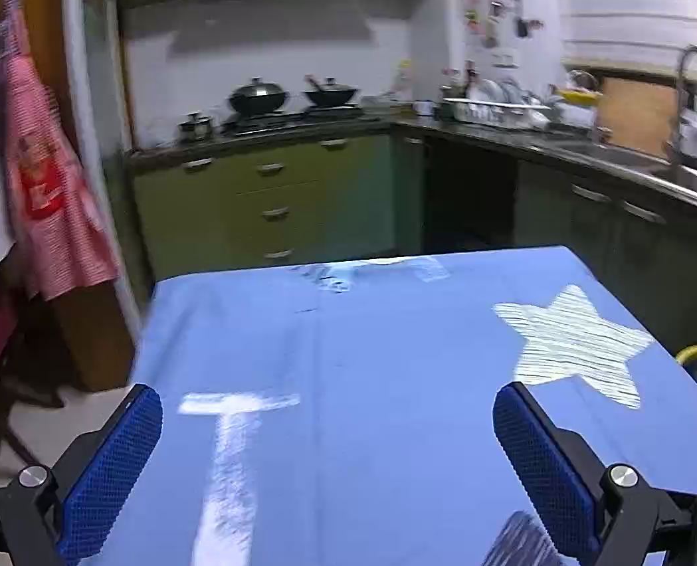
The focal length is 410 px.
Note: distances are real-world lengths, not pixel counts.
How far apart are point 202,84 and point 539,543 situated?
95.81 inches

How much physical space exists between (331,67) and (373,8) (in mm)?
519

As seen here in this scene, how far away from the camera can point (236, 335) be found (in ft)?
1.544

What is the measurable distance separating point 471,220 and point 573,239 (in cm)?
52.8

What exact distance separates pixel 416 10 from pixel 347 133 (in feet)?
3.693

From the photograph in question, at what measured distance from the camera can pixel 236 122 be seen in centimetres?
207.4

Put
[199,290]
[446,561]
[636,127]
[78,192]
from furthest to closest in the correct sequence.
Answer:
[636,127] > [78,192] > [199,290] > [446,561]

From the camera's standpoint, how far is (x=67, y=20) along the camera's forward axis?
2.676 ft

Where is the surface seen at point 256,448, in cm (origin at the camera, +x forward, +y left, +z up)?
(32.4, 7.7, -14.1)

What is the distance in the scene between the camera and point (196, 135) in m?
1.860

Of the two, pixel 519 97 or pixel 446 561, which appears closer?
pixel 446 561

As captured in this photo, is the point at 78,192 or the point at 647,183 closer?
the point at 647,183

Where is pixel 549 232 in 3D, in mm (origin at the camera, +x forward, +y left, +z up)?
(1198, -649, 161)

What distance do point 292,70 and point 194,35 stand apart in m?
0.631

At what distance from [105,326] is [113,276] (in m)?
0.238

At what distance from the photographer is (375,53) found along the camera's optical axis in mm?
2338

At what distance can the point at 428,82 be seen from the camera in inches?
90.31

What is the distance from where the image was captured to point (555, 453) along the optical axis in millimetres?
78

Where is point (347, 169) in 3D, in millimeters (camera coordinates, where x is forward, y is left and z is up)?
(2001, 0, 571)

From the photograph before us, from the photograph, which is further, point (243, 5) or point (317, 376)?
point (243, 5)

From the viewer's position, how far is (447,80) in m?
2.104

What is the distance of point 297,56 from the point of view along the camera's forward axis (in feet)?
7.119

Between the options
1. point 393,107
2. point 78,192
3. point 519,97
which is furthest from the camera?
point 393,107
